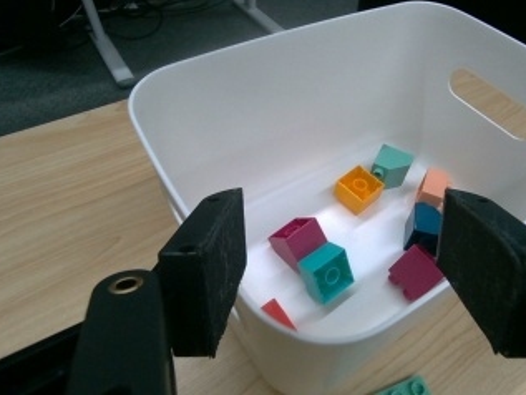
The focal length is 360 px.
To move the orange brick at (x=357, y=186) to the centre of the picture, should it be slid right or left?
[A] right
[B] left
[B]
If you covered the left half of this photo with your hand, would most of the orange brick at (x=357, y=186) still be visible?
[A] yes
[B] no
[A]
